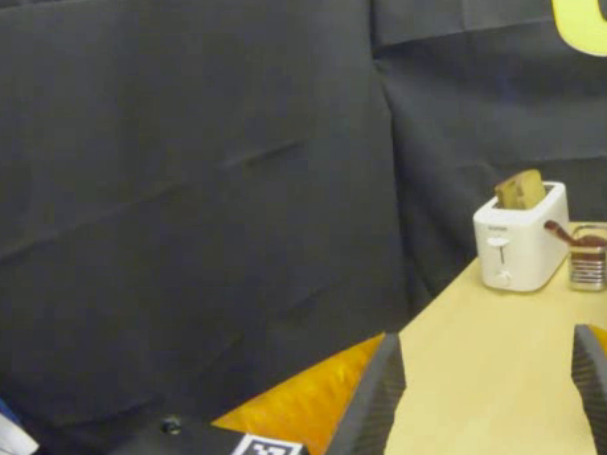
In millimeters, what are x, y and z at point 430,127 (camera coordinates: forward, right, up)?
(1109, 350, 318)

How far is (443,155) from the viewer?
44.17 inches

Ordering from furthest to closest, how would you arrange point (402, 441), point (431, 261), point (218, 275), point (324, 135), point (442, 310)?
1. point (431, 261)
2. point (324, 135)
3. point (218, 275)
4. point (442, 310)
5. point (402, 441)

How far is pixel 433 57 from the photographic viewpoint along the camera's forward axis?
40.25 inches

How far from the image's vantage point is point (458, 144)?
1.080 meters

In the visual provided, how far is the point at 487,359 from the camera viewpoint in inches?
21.86

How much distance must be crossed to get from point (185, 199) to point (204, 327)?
0.928ft

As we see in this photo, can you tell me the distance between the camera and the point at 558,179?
3.038 feet

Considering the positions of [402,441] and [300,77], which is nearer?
[402,441]

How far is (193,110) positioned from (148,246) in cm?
30.4

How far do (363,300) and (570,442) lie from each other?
0.761 meters

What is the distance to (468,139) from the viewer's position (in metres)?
1.054

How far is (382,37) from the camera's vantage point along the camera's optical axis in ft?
3.614

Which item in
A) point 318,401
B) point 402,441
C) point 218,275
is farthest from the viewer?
point 218,275

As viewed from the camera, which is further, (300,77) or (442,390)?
(300,77)

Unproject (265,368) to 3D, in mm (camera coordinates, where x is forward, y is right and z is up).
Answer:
(913, -112, -355)

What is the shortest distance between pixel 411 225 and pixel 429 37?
0.649 metres

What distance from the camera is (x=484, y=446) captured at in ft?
1.335

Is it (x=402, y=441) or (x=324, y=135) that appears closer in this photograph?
(x=402, y=441)

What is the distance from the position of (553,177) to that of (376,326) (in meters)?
0.665

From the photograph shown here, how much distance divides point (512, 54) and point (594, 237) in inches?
23.66

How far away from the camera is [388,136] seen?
3.810 feet

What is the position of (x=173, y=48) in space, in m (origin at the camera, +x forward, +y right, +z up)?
(0.753, -0.290, 0.369)
